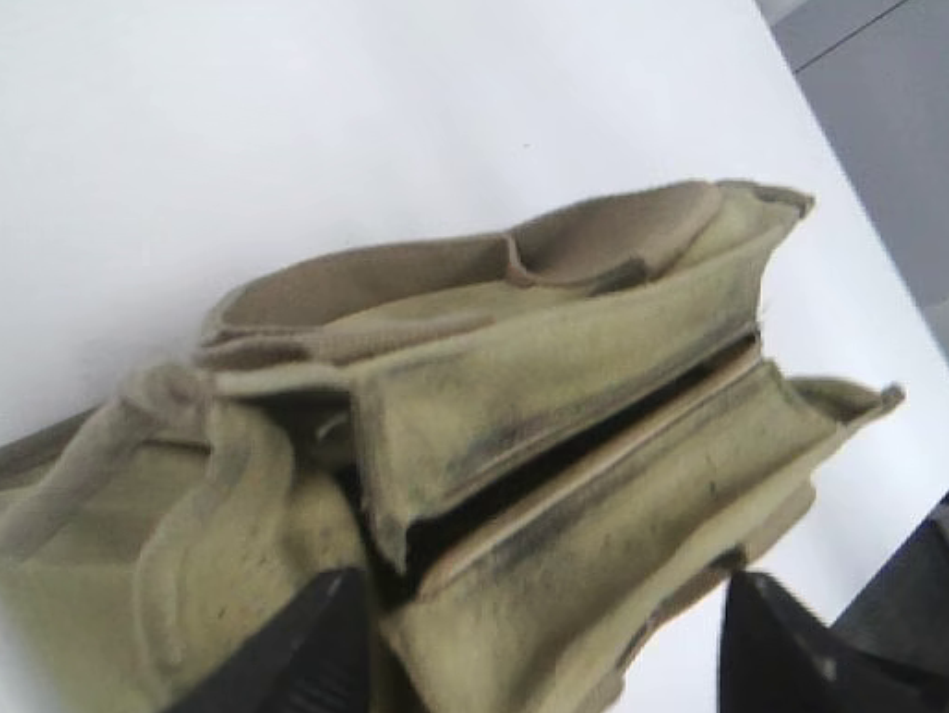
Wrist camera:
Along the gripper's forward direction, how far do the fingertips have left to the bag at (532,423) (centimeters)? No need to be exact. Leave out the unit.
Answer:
10
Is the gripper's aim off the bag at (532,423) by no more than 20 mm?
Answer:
yes
